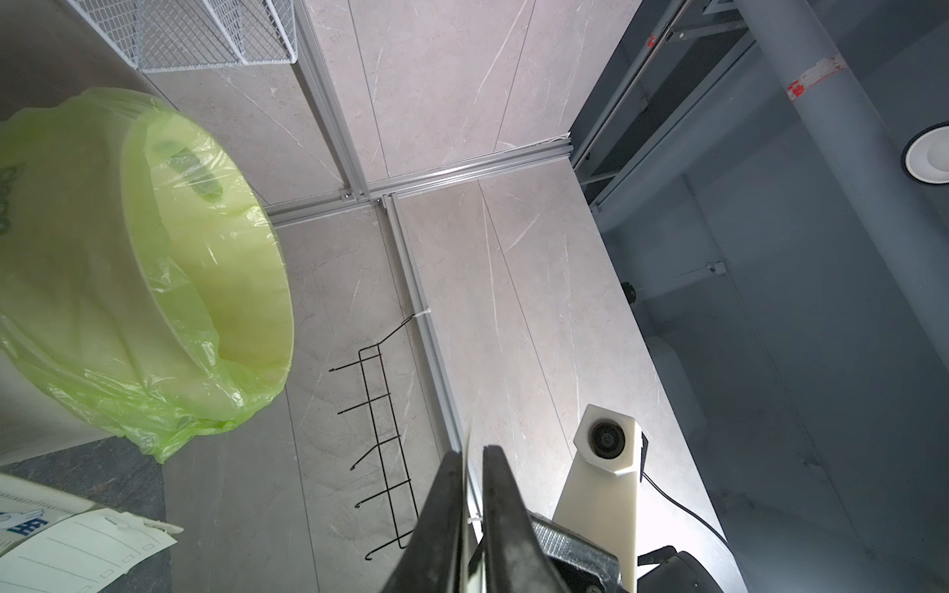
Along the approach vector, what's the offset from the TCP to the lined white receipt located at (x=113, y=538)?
46 millimetres

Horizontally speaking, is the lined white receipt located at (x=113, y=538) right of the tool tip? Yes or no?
no

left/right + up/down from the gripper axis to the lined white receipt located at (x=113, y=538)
left: 206 millimetres, down: 120 millimetres

